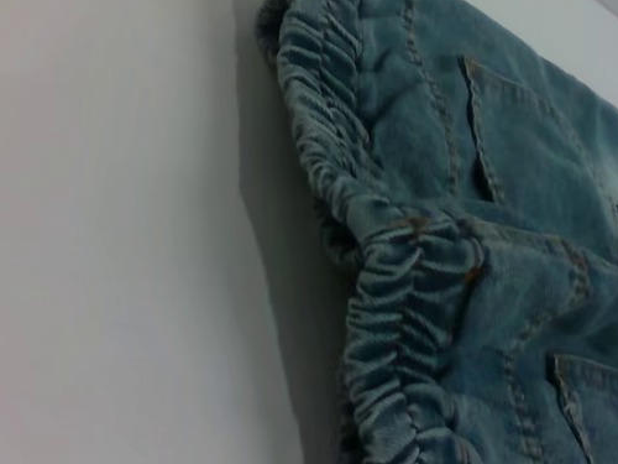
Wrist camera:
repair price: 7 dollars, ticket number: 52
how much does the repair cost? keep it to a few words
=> 7 dollars
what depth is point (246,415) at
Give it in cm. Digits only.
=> 21.0
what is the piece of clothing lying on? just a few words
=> a plain white surface
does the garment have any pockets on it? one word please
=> yes
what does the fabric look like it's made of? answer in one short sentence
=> it looks like it's made of blue denim.
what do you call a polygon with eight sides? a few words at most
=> an octagon
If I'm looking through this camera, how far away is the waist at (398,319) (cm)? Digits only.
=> 22.3
